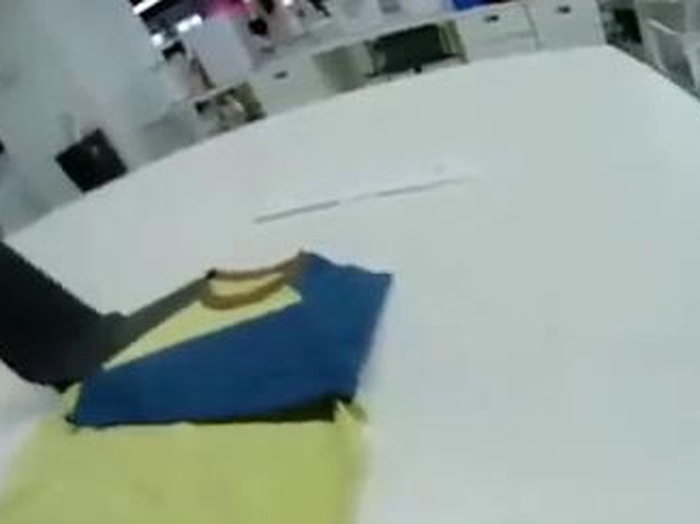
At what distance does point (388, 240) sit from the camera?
0.47m

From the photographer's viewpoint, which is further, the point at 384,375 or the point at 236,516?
the point at 384,375

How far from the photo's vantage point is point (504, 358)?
30.2 cm

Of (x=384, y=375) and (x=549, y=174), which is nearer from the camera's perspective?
(x=384, y=375)

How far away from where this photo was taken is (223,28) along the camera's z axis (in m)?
2.28

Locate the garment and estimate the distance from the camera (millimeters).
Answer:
(193, 471), 290 millimeters

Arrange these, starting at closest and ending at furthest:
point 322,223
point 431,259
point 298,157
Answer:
point 431,259
point 322,223
point 298,157

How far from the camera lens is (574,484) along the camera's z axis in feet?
0.69

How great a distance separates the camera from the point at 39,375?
0.40 meters

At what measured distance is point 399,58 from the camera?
318.6 centimetres

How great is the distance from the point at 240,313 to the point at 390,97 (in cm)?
67.8

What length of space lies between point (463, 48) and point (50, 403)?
7.688ft

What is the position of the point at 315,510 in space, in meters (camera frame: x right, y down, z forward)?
(-0.015, 0.147, 0.243)

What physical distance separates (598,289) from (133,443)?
406 mm

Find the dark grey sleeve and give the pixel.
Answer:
(7, 304)

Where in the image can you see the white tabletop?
(619,321)

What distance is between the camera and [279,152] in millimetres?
867

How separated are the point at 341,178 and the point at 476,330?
0.37 m

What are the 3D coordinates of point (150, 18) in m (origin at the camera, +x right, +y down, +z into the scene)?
(-2.868, -4.163, 6.186)

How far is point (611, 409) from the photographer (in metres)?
0.24
